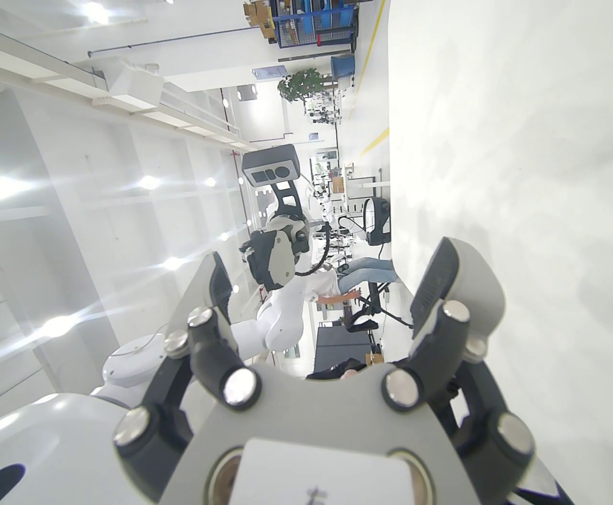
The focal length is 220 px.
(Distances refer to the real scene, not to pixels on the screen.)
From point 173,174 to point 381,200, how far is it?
15.550ft

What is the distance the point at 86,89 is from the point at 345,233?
468.0 cm

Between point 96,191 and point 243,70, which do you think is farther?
point 243,70

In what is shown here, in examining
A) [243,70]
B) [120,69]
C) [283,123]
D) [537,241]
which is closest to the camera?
[537,241]

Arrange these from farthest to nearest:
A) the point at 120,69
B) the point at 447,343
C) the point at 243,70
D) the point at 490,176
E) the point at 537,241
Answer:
the point at 243,70
the point at 120,69
the point at 490,176
the point at 537,241
the point at 447,343

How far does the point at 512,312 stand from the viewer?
18.0 centimetres

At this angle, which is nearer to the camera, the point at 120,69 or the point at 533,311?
the point at 533,311

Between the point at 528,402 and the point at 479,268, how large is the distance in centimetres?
17.9

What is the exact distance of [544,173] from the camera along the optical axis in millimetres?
147

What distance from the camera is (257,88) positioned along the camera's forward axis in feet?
20.397

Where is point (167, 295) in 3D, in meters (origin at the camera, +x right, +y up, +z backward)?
(-3.334, -1.263, -4.502)

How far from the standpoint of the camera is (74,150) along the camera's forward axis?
11.091 feet

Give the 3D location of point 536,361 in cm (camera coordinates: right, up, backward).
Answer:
(15.8, -9.4, -16.0)

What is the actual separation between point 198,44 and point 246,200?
3874mm

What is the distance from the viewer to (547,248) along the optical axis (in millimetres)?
148

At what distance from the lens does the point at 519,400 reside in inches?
6.96

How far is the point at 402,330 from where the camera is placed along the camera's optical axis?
2995 mm

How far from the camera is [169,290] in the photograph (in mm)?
4564

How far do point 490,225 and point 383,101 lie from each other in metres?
3.398

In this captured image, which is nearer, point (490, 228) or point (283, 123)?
point (490, 228)

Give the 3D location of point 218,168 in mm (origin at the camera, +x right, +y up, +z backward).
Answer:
(-3069, 1967, -6126)

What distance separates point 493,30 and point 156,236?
18.248ft

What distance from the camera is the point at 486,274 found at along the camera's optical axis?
0.079m
